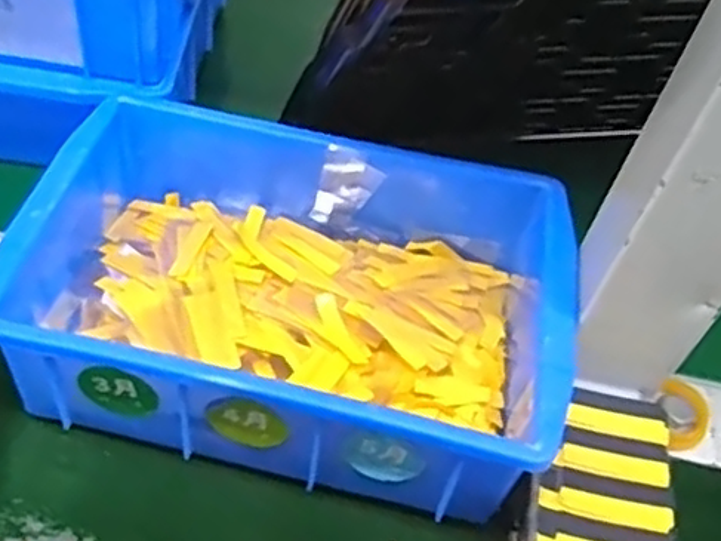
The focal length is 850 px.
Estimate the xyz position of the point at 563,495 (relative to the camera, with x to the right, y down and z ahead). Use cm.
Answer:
(6.7, 7.5, 28.8)

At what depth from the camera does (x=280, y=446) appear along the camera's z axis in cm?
29.5

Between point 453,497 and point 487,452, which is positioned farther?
point 453,497

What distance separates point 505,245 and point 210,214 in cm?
13.0

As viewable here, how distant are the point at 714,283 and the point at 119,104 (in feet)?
0.78

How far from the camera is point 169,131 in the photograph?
36.7 centimetres

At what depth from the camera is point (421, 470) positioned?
291 mm

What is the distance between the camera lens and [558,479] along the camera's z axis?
29.2 centimetres

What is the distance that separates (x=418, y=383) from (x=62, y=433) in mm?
136

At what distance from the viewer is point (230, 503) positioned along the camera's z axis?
1.011ft

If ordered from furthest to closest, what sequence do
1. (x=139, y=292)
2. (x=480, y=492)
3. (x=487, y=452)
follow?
(x=139, y=292)
(x=480, y=492)
(x=487, y=452)

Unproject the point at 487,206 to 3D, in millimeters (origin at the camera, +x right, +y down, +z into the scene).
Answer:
(53, -27, 360)

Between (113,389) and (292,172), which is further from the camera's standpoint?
(292,172)

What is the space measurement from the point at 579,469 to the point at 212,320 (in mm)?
143

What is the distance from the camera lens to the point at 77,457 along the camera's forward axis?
1.025ft

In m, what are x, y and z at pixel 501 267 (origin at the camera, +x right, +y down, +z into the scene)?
(0.061, -0.001, 0.378)

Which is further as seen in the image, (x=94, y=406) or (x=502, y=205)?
(x=502, y=205)

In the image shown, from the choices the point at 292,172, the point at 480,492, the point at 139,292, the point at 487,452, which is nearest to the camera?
the point at 487,452

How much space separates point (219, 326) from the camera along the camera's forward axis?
321mm

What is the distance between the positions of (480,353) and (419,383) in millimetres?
33

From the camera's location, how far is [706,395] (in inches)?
14.68

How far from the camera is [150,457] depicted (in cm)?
31.5

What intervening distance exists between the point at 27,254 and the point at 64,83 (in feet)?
0.33
